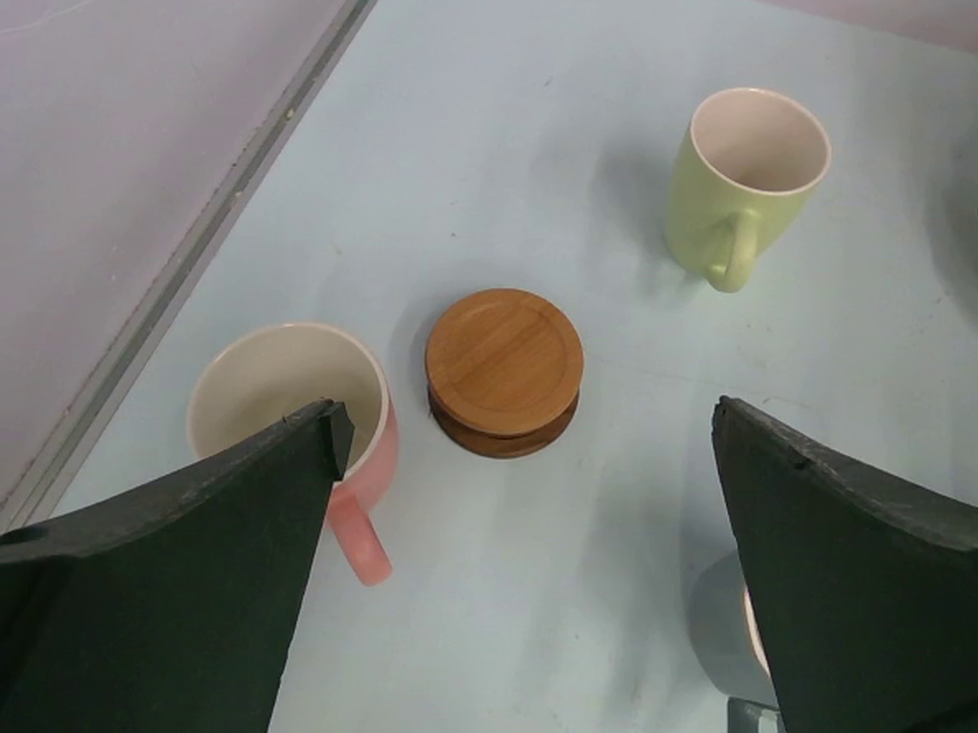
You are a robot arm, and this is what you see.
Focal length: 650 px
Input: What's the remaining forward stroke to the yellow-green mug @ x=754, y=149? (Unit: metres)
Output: 0.269
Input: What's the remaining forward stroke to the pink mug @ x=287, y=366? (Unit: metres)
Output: 0.103
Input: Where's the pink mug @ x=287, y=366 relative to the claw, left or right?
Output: left
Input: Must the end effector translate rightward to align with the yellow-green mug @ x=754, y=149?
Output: yes
